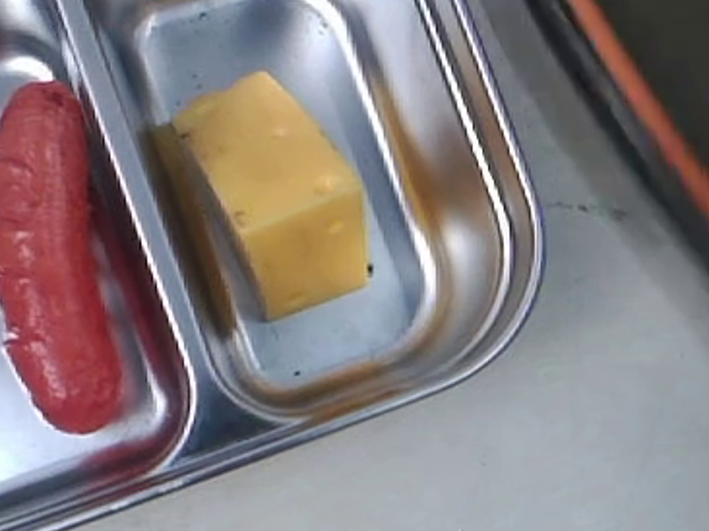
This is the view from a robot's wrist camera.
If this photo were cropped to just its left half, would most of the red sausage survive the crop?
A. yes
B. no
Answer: A
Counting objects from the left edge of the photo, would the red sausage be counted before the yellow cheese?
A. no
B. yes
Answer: B
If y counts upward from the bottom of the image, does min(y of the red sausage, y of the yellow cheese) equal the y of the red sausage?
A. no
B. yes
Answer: B
